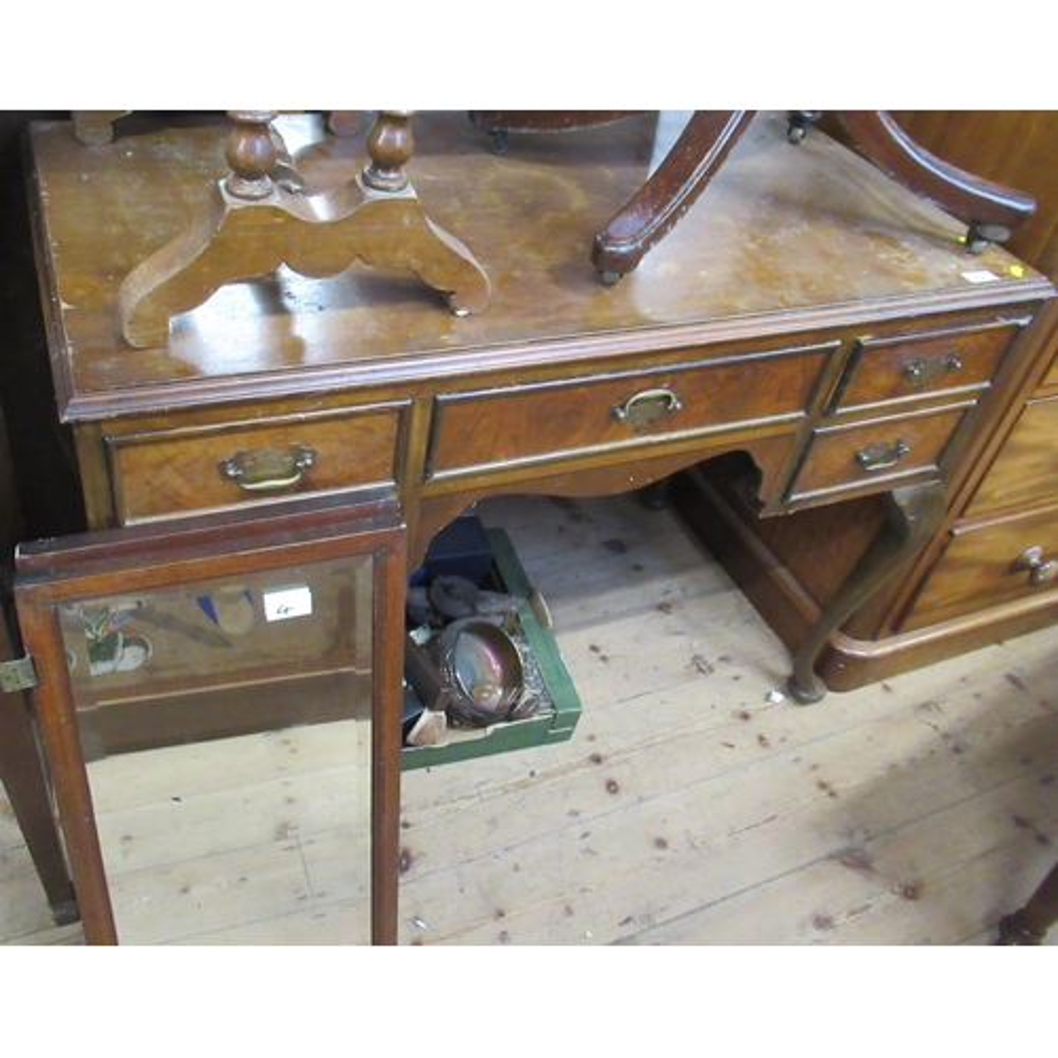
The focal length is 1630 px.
So how far away from us is the table top above desk at 513,231 in this picture? A rough figure will do. -> Measured from the camera, the table top above desk at 513,231 is 6 feet away.
Of the green plastic crate and the freestanding mirror, which has the smaller depth? -> Of the green plastic crate and the freestanding mirror, the shallower in depth is the freestanding mirror.
Give an estimate of the distance between the table top above desk at 513,231 and the freestanding mirror at 223,724. A rough figure will do. -> The real-world distance between the table top above desk at 513,231 and the freestanding mirror at 223,724 is approximately 2 feet.
If you measured from the camera, would the desk drawer at 621,411 or the spot at pixel 824,864 be closer? -> Comparing the desk drawer at 621,411 with the spot at pixel 824,864, the nearer to the camera is the desk drawer at 621,411.
How much is the distance from the green plastic crate at 551,671 to the desk drawer at 621,411? A rough figure will do. -> In the real scene, the green plastic crate at 551,671 and the desk drawer at 621,411 are separated by 2 feet, point to point.
Can you tell me whether the spot at pixel 999,331 or the spot at pixel 155,360 is closer to the camera? -> Between the spot at pixel 999,331 and the spot at pixel 155,360, the one closer to the camera is the spot at pixel 155,360.
Which is the far one, the drawer brass handle at 267,468 or the spot at pixel 1037,625? -> Of the pair the drawer brass handle at 267,468 and the spot at pixel 1037,625, the one farther out is the spot at pixel 1037,625.
how far the drawer brass handle at 267,468 from the spot at pixel 824,864
A rough figure will do. -> Straight-line distance, the drawer brass handle at 267,468 to the spot at pixel 824,864: 3 feet.
